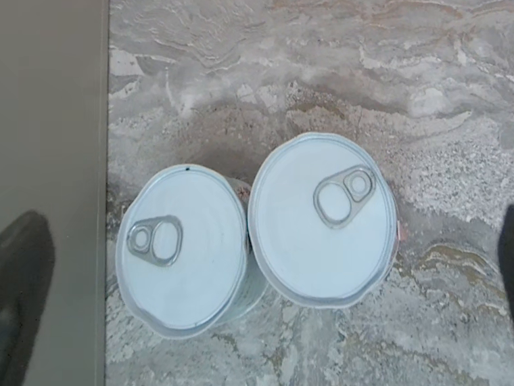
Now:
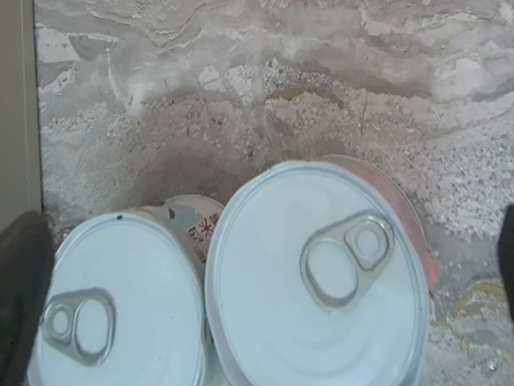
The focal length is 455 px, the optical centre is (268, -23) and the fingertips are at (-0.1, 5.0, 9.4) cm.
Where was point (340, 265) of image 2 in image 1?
[340, 199]
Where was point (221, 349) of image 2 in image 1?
[257, 252]
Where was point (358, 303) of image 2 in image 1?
[349, 223]
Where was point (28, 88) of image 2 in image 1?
[101, 93]
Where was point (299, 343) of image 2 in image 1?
[310, 249]
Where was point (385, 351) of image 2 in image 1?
[365, 253]
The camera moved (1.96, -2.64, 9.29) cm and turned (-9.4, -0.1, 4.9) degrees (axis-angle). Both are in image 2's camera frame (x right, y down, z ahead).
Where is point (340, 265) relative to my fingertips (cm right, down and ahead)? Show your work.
Same point in image 1: (340, 199)
Lens distortion: small
With the camera's turn undone = (340, 199) rotated by (9.4, 0.1, -4.9) degrees = (351, 106)
Parallax in y = 106 - 265 = -159 px
Pixels from centre = 106 - (-23) = 129 px
Depth = (focal length * move down - pixels from centre * move ahead) / parallax = (455 * (-2.64) - 129 * 9.29) / (-159) = (-1201.2 - 1198.41) / (-159) = -2399.61 / (-159) = 15.1 cm
Right of the camera ~ 2.4 cm
Down from the camera ~ 9.0 cm
From the fingertips = (right, down, depth) - fingertips = (2.4, 9.0, 15.1) - (-0.1, 5.0, 9.4) = (2.5, 4.0, 5.7) cm
Is that point where the fingertips would close? no
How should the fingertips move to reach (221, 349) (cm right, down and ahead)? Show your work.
Same point in image 1: (257, 252)
Lens distortion: small
With the camera's turn undone = (257, 252) rotated by (9.4, 0.1, -4.9) degrees = (277, 158)
Parallax in y = 158 - 349 = -191 px
Pixels from centre = 158 - (-23) = 181 px
Depth = (focal length * move down - pixels from centre * move ahead) / parallax = (455 * (-2.64) - 181 * 9.29) / (-191) = (-1201.2 - 1681.49) / (-191) = -2882.69 / (-191) = 15.1 cm
Right of the camera ~ -1.5 cm
Down from the camera ~ 11.6 cm
From the fingertips = (right, down, depth) - fingertips = (-1.5, 11.6, 15.1) - (-0.1, 5.0, 9.4) = (-1.4, 6.6, 5.7) cm
Is that point where the fingertips would close? no
